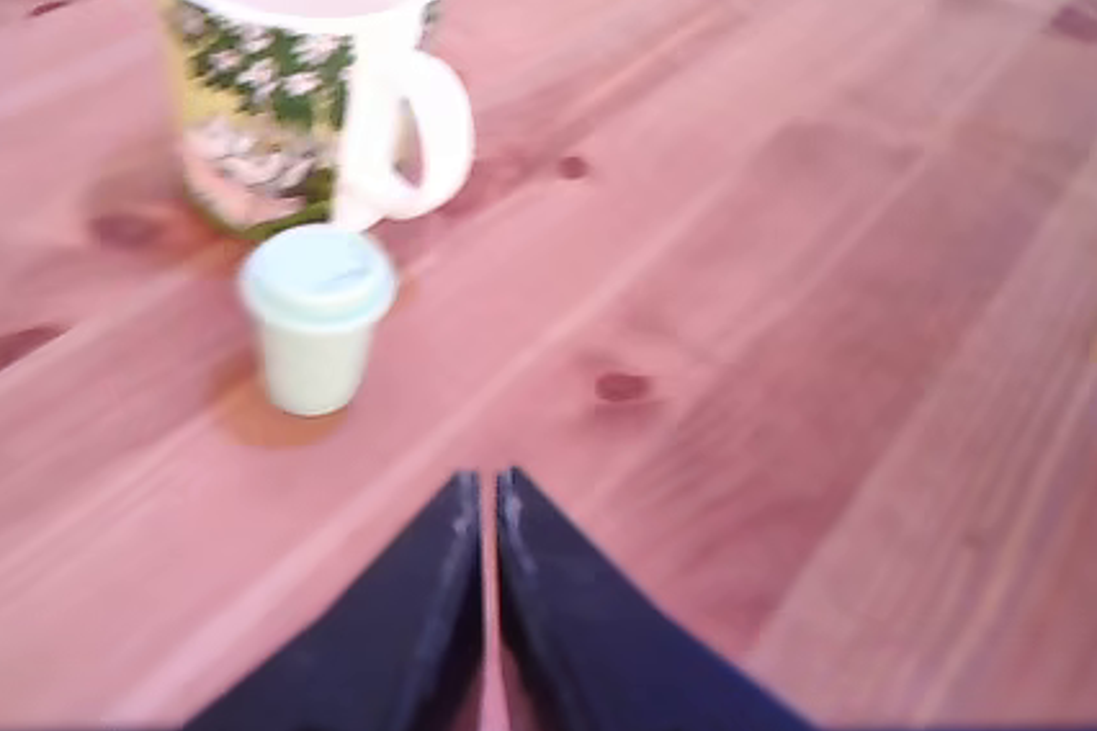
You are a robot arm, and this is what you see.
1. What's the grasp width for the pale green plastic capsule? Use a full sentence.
The span of the pale green plastic capsule from edge to edge is 35 mm.
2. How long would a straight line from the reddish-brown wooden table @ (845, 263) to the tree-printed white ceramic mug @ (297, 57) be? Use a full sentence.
The straight-line distance between the reddish-brown wooden table and the tree-printed white ceramic mug is 189 mm.
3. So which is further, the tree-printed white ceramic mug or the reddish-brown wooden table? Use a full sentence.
Depth comparison of the tree-printed white ceramic mug and the reddish-brown wooden table: the farther is the reddish-brown wooden table.
